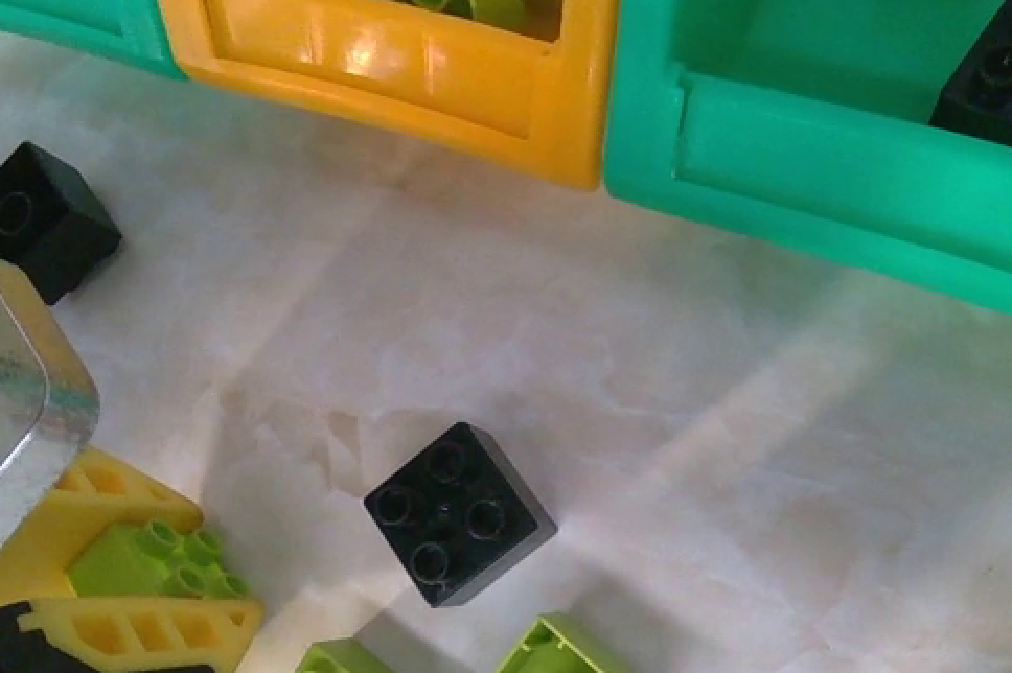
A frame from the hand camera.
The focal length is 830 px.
### To bring the black square at (x=32, y=216) toward the small black plastic brick at (x=456, y=513), should the gripper drag it leftward in the image?
no

### Bucketing x into two bins where bin 0 is the left half, which does the black square at (x=32, y=216) fall in, column 0 or column 1?
column 0

